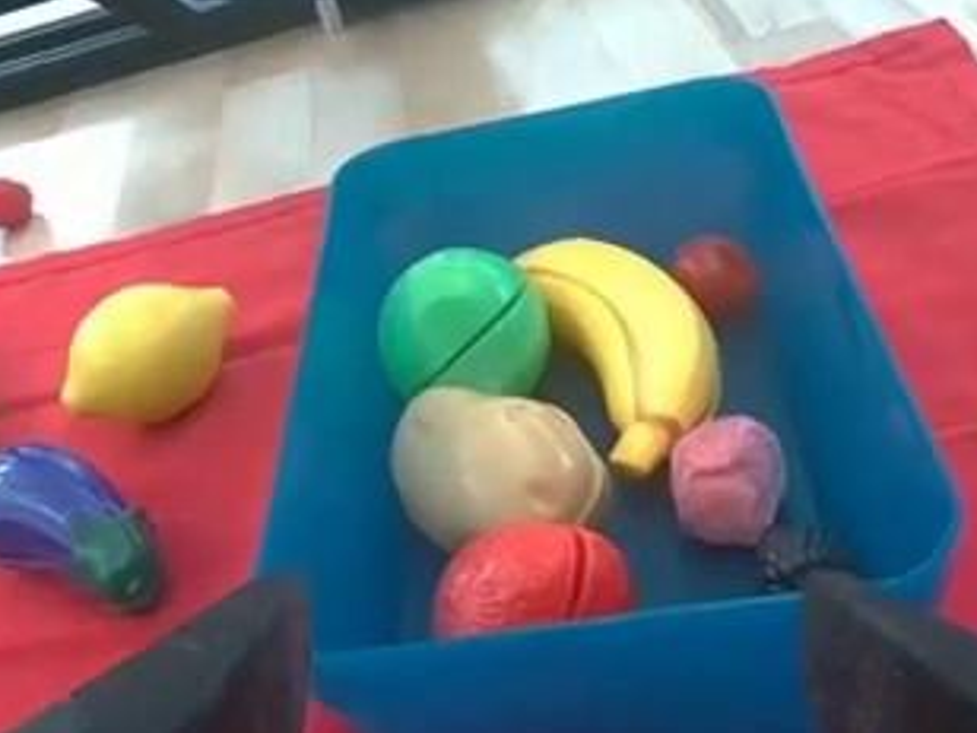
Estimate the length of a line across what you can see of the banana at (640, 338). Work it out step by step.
Real size ≈ 3.1 cm
Edges: (591, 361), (698, 311)
Size in pixels = √((698 − 591)² + (361 − 311)²) = 118 px
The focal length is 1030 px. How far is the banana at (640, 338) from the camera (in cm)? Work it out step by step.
Depth = focal length × real size / size in pixels = 1030 × 3.1 / 118 = 27.1 cm
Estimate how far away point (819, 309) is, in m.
0.243
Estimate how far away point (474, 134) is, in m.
0.305
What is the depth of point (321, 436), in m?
0.237
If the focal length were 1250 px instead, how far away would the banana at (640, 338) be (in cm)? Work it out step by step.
Depth = focal length × real size / size in pixels = 1250 × 3.1 / 118 = 32.8 cm
